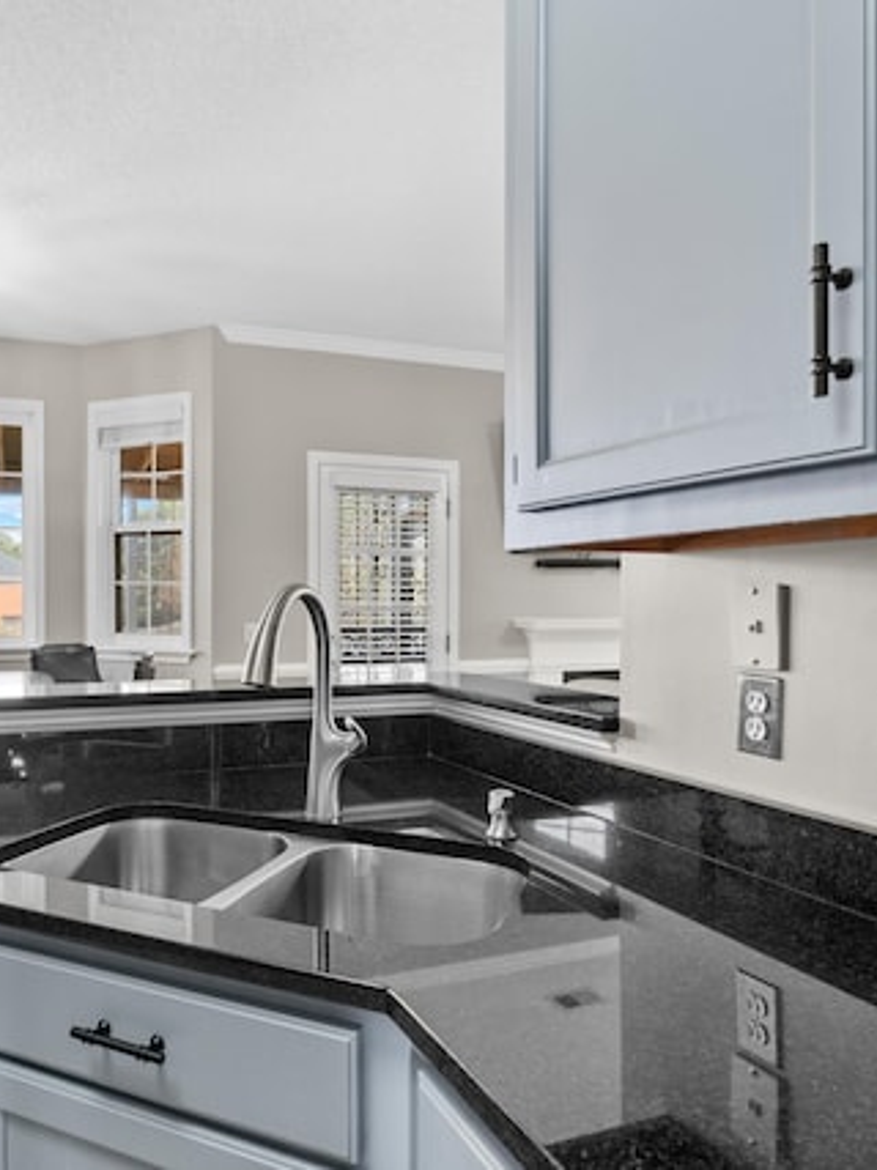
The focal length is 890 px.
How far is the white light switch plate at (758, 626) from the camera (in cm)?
111.2
